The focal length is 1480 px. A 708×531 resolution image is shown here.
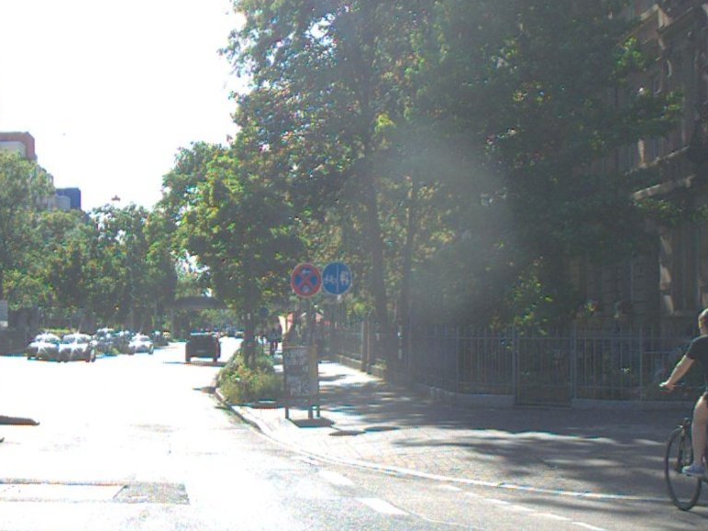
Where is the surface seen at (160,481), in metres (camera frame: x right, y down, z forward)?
(-2.01, 2.15, 15.31)

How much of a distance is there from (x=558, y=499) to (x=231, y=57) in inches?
1336

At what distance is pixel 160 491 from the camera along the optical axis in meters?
14.2

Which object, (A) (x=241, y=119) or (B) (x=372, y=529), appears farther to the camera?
(A) (x=241, y=119)

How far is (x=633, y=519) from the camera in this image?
41.8 feet

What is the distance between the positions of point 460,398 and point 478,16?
7556 millimetres

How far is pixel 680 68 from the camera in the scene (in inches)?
1378

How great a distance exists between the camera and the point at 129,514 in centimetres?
1233

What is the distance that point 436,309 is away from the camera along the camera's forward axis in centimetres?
3388

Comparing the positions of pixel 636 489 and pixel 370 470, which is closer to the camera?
pixel 636 489

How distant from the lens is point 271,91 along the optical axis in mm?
43143

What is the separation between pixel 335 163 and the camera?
4451 cm

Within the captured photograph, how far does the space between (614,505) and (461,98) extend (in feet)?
62.6

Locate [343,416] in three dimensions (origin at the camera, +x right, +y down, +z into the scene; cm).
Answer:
(-20, 259, 2663)

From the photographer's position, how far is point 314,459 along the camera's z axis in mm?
18818

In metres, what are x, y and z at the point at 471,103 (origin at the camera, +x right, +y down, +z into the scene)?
(2.48, -3.29, 32.24)

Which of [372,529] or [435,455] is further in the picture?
[435,455]

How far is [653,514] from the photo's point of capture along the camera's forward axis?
1303 centimetres

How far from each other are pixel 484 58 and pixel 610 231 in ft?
16.1

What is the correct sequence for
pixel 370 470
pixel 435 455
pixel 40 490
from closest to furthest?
pixel 40 490, pixel 370 470, pixel 435 455

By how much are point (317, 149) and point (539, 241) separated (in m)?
17.8

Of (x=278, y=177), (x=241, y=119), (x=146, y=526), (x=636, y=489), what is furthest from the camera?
(x=241, y=119)

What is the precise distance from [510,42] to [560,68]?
10.2 ft
